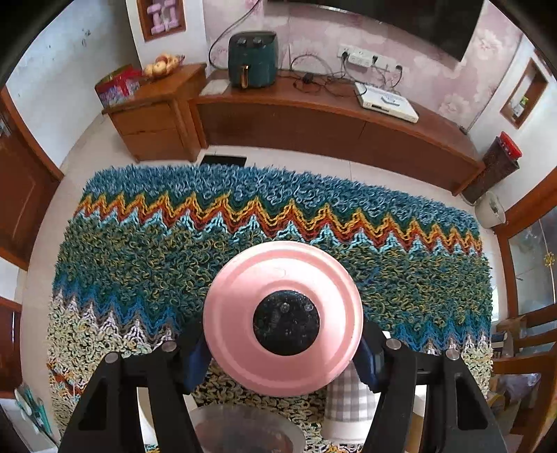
Identify whichever of the spot at [414, 140] and the spot at [124, 166] lies farther from the camera.
Answer: I think the spot at [124, 166].
Now find how far the spot at [116, 175] is from the spot at [284, 232].
Answer: Best guess: 27.2 centimeters.
In this picture, how far from the camera is the spot at [415, 358]?
Answer: It's roughly 6.4 centimeters from the lens.
What's the camera's distance to the spot at [445, 248]?
Answer: The spot at [445, 248] sits about 22.7 centimeters away.
The spot at [244, 358] vs the spot at [284, 232]: is the first one nearer the camera?
Answer: Yes
If you measured straight from the spot at [414, 140] to the spot at [244, 358] with a ruler, what would you get?
Answer: 119.3 centimeters or so.
Depth reading at the spot at [116, 175]?
Answer: Approximately 24.3 centimeters.
